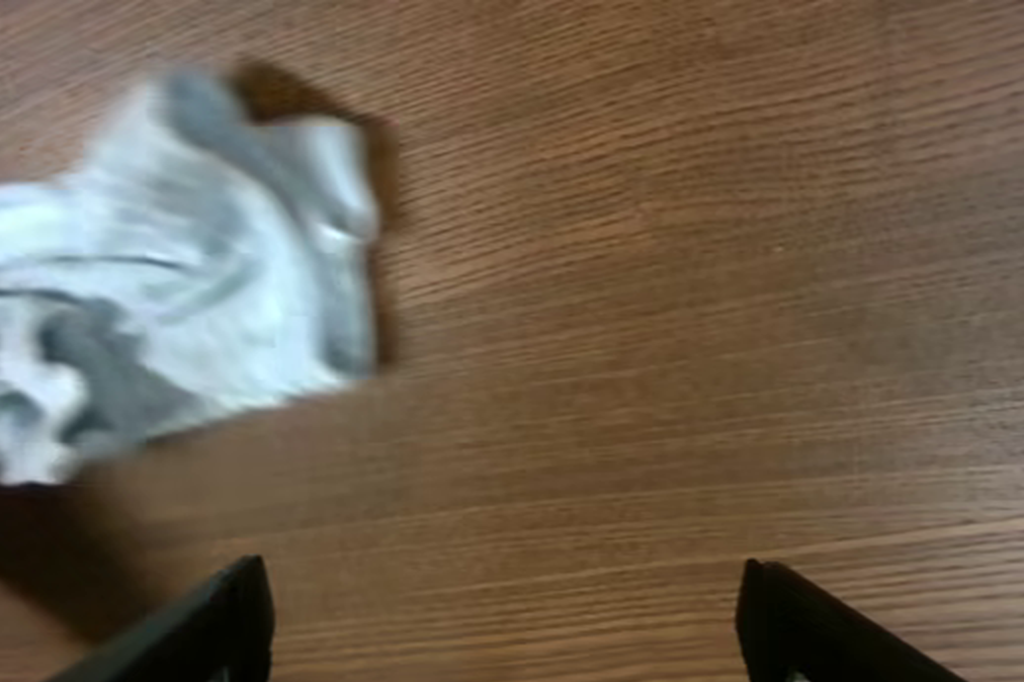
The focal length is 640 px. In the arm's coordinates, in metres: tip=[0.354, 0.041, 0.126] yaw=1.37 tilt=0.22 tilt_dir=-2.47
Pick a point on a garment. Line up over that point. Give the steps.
Garment: pixel (133, 295)
Spot straight below the gripper: (589, 344)
Offset right in the image ≈ -0.182 m
Offset up in the image ≈ 0.010 m
Image right, in the arm's axes = (cos(yaw), sin(yaw)) = (cos(1.37), sin(1.37)) = (0.199, 0.980)
Image up, in the arm's axes = (-sin(yaw), cos(yaw)) = (-0.980, 0.199)
Move = offset right × image right + offset up × image up = -0.182 × (0.199, 0.980) + 0.010 × (-0.980, 0.199) = (-0.046, -0.176) m
Goal = tip + move = (0.354, 0.041) + (-0.046, -0.176) = (0.308, -0.135) m
Distance to move = √((-0.046)² + (-0.176)²) = 0.182 m
Lined up to begin with (within 0.02 m)? 0.182 ≥ 0.02, so no
